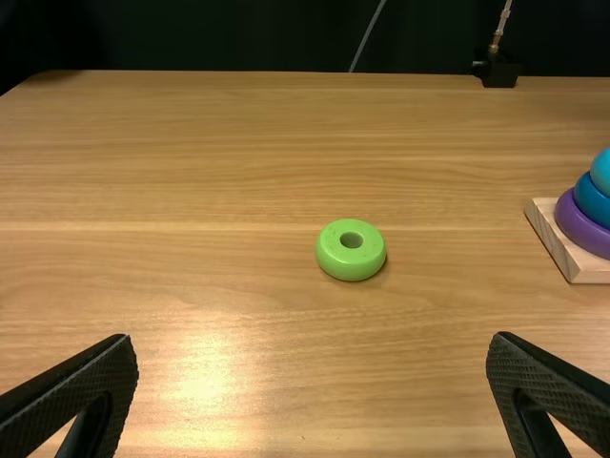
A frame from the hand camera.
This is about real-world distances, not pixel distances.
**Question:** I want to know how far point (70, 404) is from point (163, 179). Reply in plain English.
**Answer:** The straight-line distance between point (70, 404) and point (163, 179) is 12.8 inches.

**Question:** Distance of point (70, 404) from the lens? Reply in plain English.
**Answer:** Measured from the camera, point (70, 404) is 2.4 inches away.

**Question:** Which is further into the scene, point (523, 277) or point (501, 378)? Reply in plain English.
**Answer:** Looking at point (523, 277) and point (501, 378), the one further back is point (523, 277).

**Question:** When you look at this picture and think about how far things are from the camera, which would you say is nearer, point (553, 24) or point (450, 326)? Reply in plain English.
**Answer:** Point (553, 24) and point (450, 326) differ in depth, and the closer of them is point (450, 326).

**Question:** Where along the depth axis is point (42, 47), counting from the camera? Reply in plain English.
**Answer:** Seen from the camera, point (42, 47) lies at a depth of 21.7 inches.

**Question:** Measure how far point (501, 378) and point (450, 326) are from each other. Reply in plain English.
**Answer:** Measured in 3D, the distance from point (501, 378) to point (450, 326) is 7.1 inches.

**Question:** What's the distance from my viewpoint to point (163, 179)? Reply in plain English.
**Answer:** Point (163, 179) lies at roughly 14.2 inches from the camera.

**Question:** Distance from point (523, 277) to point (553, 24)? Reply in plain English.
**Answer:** Point (553, 24) and point (523, 277) sit about 19.3 inches from each other.

